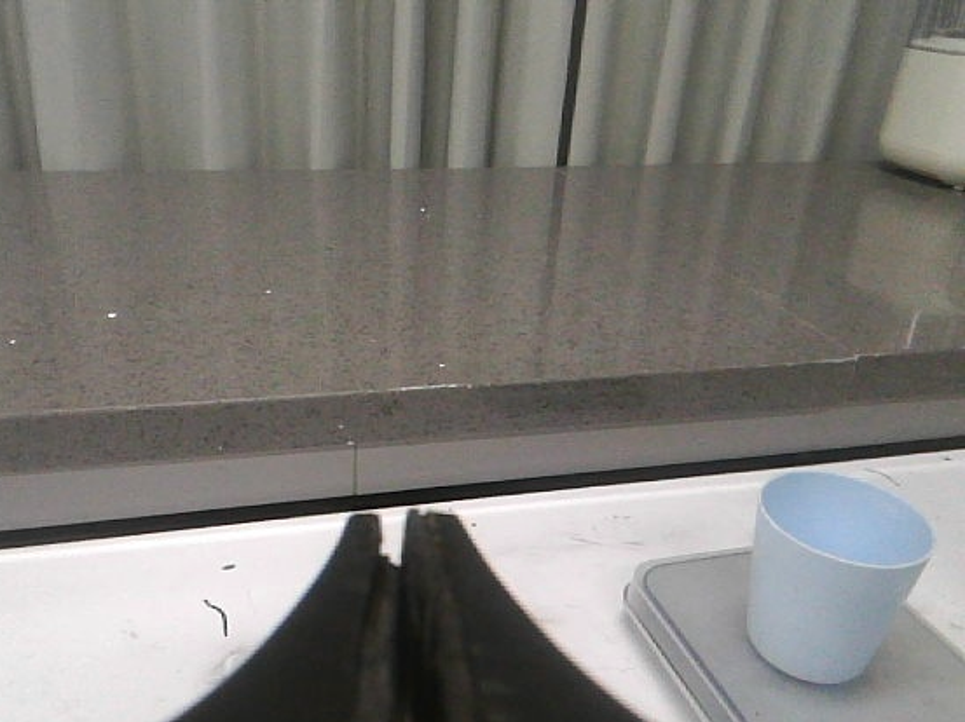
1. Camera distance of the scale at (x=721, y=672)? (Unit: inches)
approximately 16.7 in
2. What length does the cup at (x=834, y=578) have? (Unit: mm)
approximately 102 mm
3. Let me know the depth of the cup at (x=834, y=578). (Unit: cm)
approximately 37.9 cm
